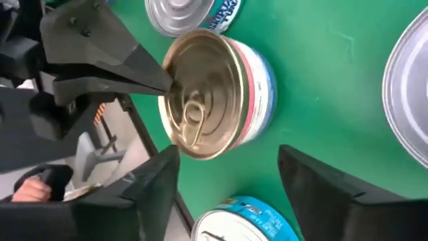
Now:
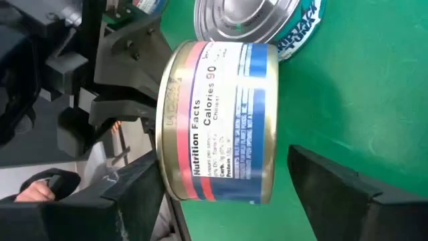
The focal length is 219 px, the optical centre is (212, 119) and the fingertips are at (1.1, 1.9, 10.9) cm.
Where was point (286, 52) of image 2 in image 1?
[222, 25]
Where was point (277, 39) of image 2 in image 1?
[210, 15]
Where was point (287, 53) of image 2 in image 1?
[224, 25]
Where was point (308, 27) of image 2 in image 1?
[235, 2]
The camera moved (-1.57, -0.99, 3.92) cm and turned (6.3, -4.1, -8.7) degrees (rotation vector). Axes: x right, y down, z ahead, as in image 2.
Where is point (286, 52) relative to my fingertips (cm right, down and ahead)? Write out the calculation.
Match in image 1: (222, 25)
Lens distortion: small
Corrected for the turn = (222, 25) rotated by (-6.3, 4.1, 8.7) degrees = (249, 55)
Shift in x = 249 - 286 = -37 px
Pixels from centre = 249 - 212 = 37 px
Depth = (focal length · move right - pixels from centre · move ahead) / shift = (219 · (-1.57) - 37 · 3.92) / (-37) = (-343.83 - 145.04) / (-37) = -488.87 / (-37) = 13.2 cm
Right of the camera = (x - centre x) · depth / focal length = (286 - 212) · 13.2 / 219 = 4.5 cm
Down from the camera = (y - centre y) · depth / focal length = (52 - 119) · 13.2 / 219 = -4.0 cm
Offset = (right, down, depth) - fingertips = (4.5, -4.0, 13.2) - (1.1, 1.9, 10.9) = (3.4, -5.9, 2.3) cm
Between the fingers? no
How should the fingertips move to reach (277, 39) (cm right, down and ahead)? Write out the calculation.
Match in image 1: (210, 15)
Lens distortion: small
Corrected for the turn = (210, 15) rotated by (-6.3, 4.1, 8.7) degrees = (239, 45)
Shift in x = 239 - 277 = -38 px
Pixels from centre = 239 - 212 = 27 px
Depth = (focal length · move right - pixels from centre · move ahead) / shift = (219 · (-1.57) - 27 · 3.92) / (-38) = (-343.83 - 105.84) / (-38) = -449.67 / (-38) = 11.8 cm
Right of the camera = (x - centre x) · depth / focal length = (277 - 212) · 11.8 / 219 = 3.5 cm
Down from the camera = (y - centre y) · depth / focal length = (39 - 119) · 11.8 / 219 = -4.3 cm
Offset = (right, down, depth) - fingertips = (3.5, -4.3, 11.8) - (1.1, 1.9, 10.9) = (2.4, -6.2, 0.9) cm
Between the fingers? no
